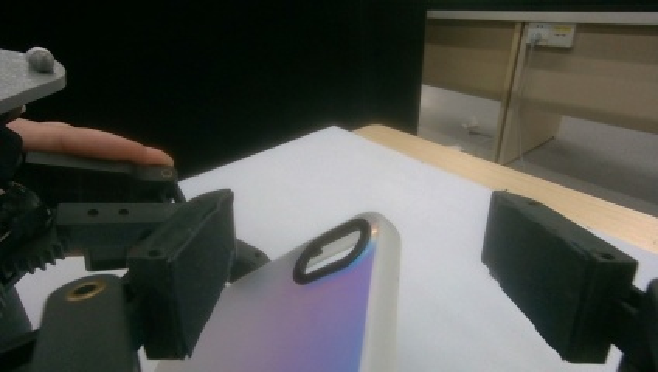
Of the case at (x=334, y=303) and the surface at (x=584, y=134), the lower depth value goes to the case at (x=334, y=303).
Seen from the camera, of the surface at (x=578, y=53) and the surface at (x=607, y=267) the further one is the surface at (x=578, y=53).
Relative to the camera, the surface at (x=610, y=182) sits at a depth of 1.53 meters.
